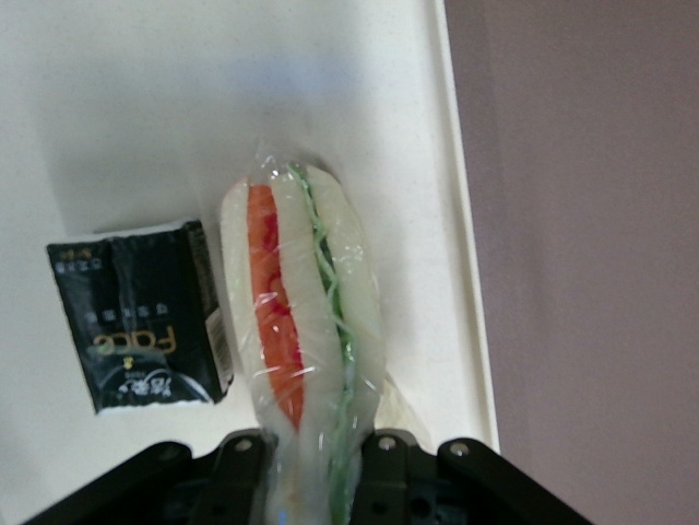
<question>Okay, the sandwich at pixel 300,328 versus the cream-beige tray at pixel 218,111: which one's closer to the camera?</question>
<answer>the sandwich</answer>
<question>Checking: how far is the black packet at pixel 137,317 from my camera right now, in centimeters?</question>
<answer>~16 cm</answer>
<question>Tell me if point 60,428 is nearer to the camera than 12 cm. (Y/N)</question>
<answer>N</answer>
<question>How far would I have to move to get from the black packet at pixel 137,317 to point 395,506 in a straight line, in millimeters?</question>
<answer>~124 mm</answer>
